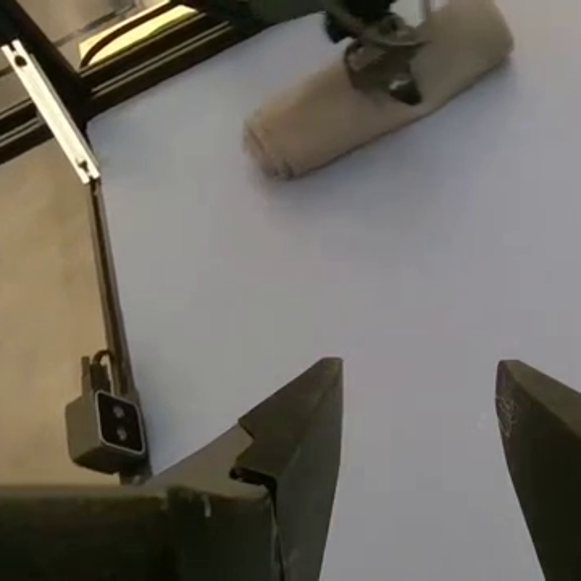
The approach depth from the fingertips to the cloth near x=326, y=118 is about 0.420 metres.
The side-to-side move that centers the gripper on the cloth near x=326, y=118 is 0.049 metres left.
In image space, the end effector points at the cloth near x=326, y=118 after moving up.
